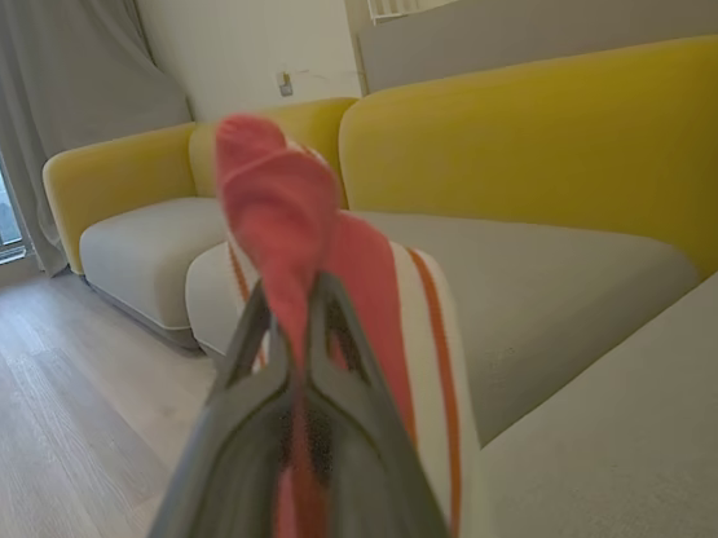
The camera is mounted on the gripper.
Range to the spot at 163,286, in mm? 1851 mm
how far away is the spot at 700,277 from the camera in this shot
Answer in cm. 118.6 cm
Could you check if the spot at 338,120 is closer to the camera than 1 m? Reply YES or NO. NO
